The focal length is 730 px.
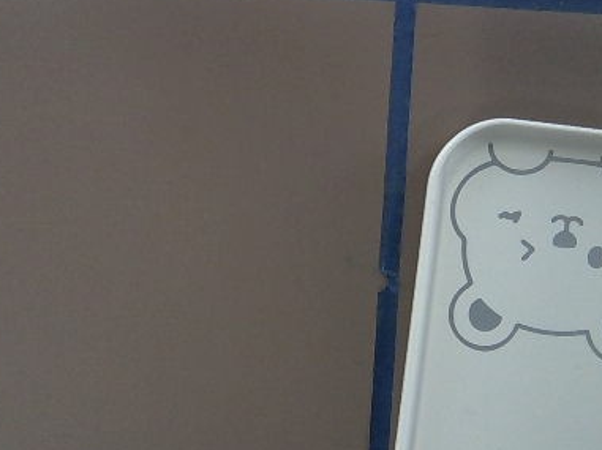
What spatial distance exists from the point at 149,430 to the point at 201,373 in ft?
0.120

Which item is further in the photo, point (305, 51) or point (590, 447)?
point (590, 447)

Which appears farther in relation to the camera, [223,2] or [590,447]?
[590,447]

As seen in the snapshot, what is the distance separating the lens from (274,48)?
0.339 m

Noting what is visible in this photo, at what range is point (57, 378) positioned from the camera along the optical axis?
345mm

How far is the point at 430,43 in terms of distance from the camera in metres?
0.344

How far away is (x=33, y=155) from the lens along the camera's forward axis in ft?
1.096

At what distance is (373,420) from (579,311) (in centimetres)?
11.3

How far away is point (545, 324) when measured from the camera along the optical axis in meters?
0.361

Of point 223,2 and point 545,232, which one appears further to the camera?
point 545,232

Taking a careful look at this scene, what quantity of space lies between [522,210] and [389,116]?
0.257 feet

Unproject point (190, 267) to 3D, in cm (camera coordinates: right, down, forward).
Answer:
(-5.2, 2.0, 34.5)

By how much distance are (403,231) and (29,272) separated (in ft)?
0.579

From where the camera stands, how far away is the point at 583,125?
0.355m

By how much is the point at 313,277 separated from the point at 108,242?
9.8 cm

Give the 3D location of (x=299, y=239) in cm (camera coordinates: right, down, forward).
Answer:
(-0.1, 0.7, 34.8)

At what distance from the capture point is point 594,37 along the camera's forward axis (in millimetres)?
350

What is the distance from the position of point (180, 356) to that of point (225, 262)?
0.161 ft

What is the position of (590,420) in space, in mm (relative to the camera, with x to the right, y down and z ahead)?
(141, 95, 367)

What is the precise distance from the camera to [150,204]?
0.341m

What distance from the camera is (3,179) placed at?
13.15 inches
